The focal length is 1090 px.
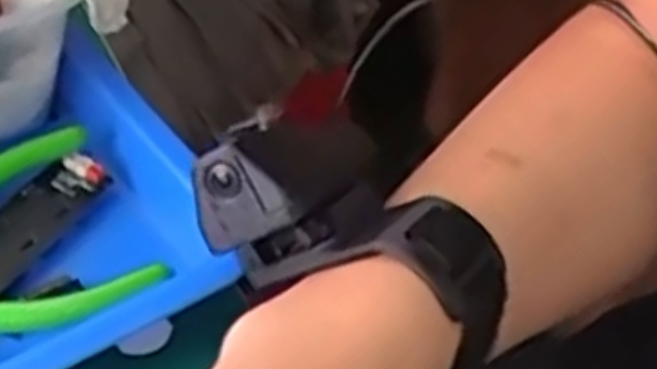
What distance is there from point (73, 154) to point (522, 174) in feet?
0.489

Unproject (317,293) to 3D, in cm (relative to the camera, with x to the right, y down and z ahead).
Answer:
(-0.3, 3.0, 30.2)

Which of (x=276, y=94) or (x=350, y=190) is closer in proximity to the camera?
(x=350, y=190)

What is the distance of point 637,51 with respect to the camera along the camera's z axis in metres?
0.387

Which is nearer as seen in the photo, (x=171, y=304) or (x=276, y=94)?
(x=171, y=304)

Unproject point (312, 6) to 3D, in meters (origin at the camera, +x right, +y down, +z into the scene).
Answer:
(-0.012, -0.124, 0.762)

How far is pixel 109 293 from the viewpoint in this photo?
32.0 centimetres

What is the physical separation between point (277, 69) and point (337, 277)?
47.3 centimetres

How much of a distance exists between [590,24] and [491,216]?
10.4 cm

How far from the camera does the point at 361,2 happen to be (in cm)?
82.1

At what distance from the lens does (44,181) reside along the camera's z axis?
0.365m

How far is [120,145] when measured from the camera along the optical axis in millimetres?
377

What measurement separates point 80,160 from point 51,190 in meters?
0.015

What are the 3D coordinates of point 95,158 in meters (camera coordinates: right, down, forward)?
(-0.081, -0.009, 0.373)

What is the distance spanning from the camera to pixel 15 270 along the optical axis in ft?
1.118

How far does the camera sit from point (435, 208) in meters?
0.315

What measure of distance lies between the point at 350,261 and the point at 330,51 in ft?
1.660

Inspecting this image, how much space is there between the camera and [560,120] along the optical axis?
370mm

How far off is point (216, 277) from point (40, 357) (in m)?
0.057

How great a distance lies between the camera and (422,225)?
0.307 m

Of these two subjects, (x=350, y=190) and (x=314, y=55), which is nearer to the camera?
(x=350, y=190)
